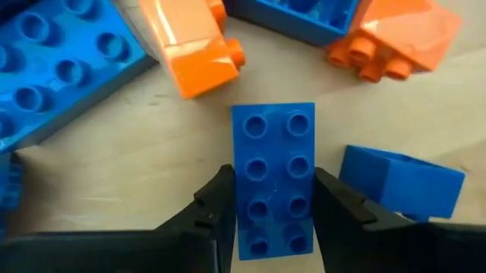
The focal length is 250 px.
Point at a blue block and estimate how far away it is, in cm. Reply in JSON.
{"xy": [274, 132], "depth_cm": 9.2}
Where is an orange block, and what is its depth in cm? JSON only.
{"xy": [205, 58], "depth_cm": 7.5}
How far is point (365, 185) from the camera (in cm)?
9.8
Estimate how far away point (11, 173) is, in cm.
9.0
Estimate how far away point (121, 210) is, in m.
0.11
